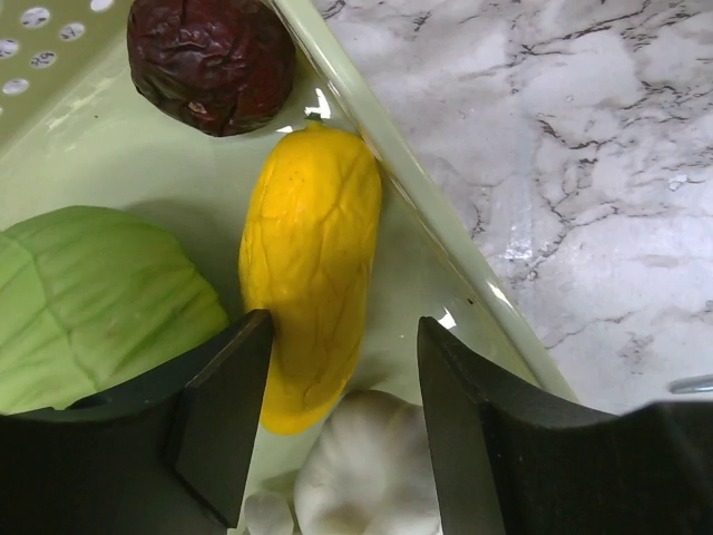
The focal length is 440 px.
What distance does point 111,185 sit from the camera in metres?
0.18

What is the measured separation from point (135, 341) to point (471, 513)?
0.306 feet

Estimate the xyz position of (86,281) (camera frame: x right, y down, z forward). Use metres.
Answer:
(-0.074, 0.002, 0.118)

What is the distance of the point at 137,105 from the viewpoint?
0.17 metres

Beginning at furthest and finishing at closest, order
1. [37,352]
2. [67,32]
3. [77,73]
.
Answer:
1. [77,73]
2. [67,32]
3. [37,352]

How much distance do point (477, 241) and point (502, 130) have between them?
0.04 meters

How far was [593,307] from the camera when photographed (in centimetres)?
19.2

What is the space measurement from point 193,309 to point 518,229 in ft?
0.43

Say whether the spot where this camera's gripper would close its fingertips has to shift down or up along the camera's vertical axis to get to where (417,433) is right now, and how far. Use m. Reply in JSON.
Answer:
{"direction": "down", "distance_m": 0.042}

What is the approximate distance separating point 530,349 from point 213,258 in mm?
137

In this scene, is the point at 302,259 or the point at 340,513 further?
the point at 340,513

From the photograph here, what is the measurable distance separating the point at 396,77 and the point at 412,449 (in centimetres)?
14.1

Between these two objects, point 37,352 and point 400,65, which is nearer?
point 37,352

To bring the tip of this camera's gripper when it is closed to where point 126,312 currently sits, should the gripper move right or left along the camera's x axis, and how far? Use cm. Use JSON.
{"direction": "left", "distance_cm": 5.7}

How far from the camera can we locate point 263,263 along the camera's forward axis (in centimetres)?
14.2

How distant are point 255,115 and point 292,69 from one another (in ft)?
0.06

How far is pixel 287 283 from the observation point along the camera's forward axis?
0.14m

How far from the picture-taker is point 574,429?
0.04m

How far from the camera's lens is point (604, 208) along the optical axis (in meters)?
0.18

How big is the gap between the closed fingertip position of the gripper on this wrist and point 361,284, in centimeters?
1.7

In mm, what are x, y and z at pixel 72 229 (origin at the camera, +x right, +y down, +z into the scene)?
(-83, -13, 126)

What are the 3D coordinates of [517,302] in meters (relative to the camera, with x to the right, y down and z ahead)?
(0.070, 0.013, 0.192)

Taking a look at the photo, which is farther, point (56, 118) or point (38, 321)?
point (56, 118)

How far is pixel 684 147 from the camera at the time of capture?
0.17 metres

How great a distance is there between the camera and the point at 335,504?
177 millimetres

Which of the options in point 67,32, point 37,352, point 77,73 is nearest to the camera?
point 37,352

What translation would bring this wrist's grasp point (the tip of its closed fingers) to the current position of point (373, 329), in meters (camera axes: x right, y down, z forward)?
(0.013, 0.007, 0.047)
